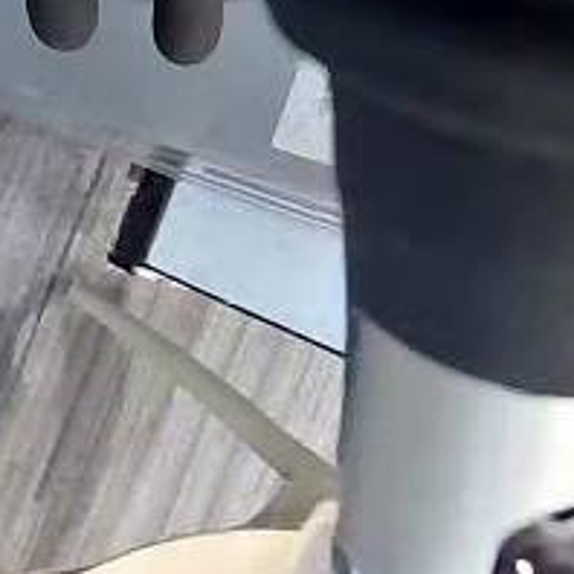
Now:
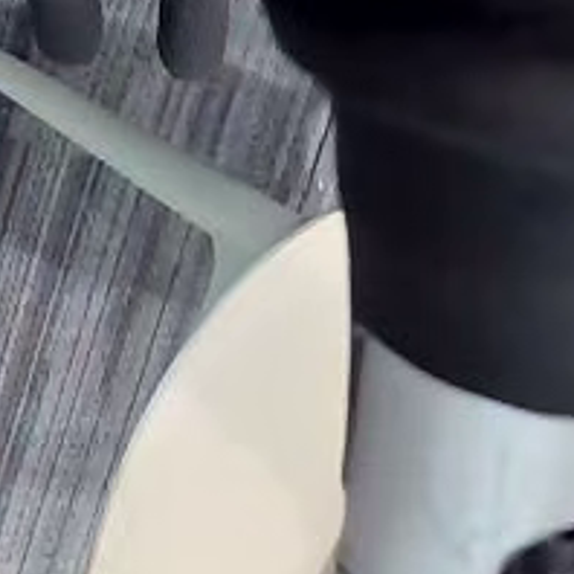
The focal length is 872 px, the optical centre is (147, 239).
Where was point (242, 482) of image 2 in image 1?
out of view
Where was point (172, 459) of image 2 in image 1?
out of view
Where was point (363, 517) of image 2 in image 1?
on the gripper
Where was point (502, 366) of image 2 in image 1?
on the gripper
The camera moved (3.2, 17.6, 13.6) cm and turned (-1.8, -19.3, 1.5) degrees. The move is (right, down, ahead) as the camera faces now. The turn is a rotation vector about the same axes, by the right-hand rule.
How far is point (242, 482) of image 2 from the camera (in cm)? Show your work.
In image 1: out of view, so can't triangulate
Estimated depth: about 31.0 cm
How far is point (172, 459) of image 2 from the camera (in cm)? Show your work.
In image 1: out of view, so can't triangulate
Estimated depth: about 29.5 cm
